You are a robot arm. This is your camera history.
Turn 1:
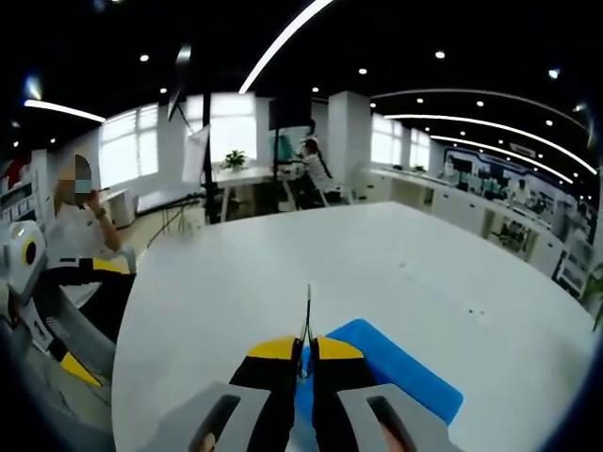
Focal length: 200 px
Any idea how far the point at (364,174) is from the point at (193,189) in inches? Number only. 130.4
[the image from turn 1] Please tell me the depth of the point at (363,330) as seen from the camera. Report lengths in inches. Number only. 8.3
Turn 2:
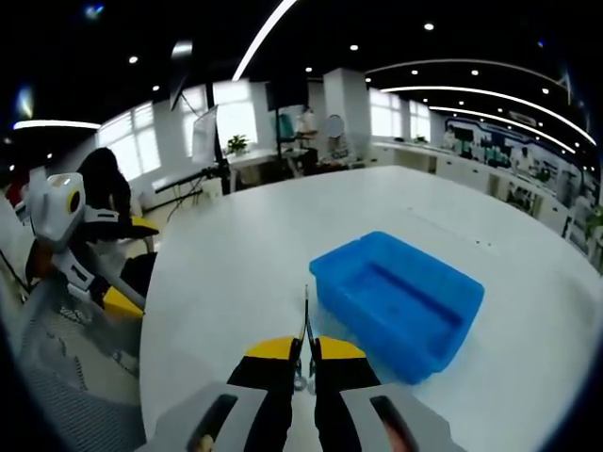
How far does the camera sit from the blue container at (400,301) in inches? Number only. 8.4
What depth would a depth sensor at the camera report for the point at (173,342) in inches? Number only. 7.1
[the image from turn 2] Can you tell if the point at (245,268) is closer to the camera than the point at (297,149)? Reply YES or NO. YES
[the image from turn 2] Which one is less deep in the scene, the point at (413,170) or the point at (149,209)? point at (413,170)
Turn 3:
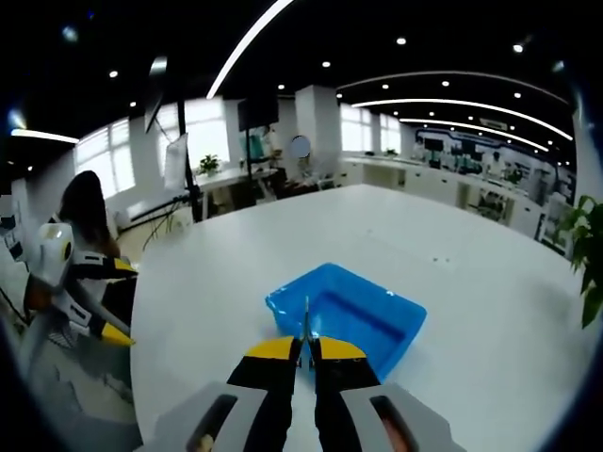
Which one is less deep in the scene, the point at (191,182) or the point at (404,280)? point at (404,280)
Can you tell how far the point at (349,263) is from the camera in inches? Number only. 15.7
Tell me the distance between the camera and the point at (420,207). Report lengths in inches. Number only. 28.2
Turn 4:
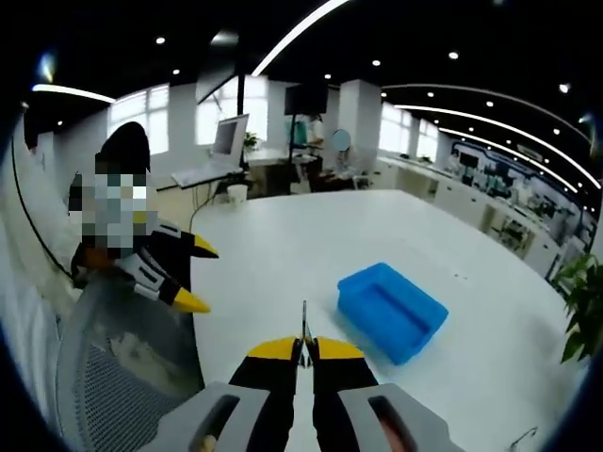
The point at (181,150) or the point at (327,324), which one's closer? point at (327,324)
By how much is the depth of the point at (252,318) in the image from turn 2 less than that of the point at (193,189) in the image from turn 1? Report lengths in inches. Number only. 15.8
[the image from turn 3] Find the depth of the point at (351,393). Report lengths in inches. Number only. 2.0
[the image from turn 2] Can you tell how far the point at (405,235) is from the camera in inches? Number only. 13.8
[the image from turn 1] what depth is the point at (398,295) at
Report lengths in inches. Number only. 13.0
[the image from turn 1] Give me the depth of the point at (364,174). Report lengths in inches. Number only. 132.9
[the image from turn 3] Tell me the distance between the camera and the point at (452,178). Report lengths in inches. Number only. 72.0
